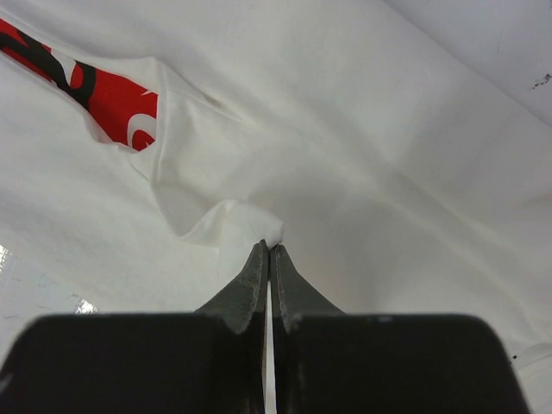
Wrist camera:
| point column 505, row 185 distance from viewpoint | 0.169 meters. |
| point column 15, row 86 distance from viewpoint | 0.199 meters. |
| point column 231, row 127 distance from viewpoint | 0.182 meters. |
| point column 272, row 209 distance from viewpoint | 0.195 meters. |
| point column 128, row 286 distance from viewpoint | 0.229 meters. |
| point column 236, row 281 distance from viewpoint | 0.102 meters. |
